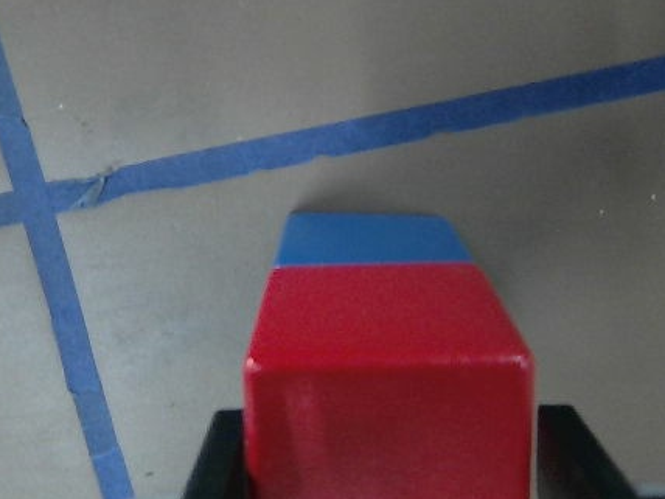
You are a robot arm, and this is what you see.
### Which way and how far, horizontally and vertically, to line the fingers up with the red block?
Left: 0.3 cm / up: 3.0 cm

